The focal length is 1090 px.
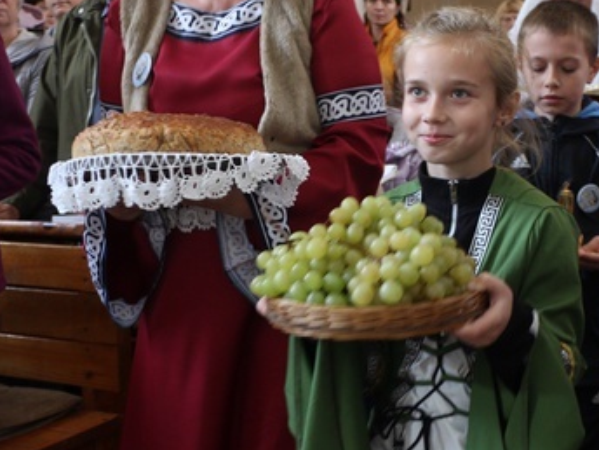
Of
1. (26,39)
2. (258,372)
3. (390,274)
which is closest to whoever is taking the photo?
(390,274)

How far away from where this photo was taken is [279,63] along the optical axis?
6.73 ft

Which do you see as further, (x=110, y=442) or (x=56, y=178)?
(x=110, y=442)

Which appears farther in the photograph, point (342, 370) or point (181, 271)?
point (181, 271)

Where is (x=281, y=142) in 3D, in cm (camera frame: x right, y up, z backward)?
(-3, 16, -206)

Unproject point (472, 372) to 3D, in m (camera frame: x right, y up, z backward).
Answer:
(0.29, -0.24, -1.80)

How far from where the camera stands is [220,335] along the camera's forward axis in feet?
6.99

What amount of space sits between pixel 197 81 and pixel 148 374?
0.60 meters

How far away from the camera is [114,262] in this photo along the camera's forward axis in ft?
7.03

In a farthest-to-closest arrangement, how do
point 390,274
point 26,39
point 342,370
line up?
1. point 26,39
2. point 342,370
3. point 390,274

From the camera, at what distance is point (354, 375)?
181cm

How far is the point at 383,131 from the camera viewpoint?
2135 mm

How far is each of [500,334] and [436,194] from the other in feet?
1.32

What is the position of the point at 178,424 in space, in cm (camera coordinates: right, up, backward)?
(-24, -39, -218)

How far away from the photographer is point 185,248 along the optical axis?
7.06 feet

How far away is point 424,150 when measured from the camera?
74.7 inches

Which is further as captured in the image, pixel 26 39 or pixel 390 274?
pixel 26 39

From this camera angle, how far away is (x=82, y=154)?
189 cm

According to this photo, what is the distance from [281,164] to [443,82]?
1.02ft

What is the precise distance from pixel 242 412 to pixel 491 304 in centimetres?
73

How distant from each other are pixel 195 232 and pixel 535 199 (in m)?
0.67

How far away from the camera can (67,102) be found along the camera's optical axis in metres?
3.42

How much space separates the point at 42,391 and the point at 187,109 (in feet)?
4.07
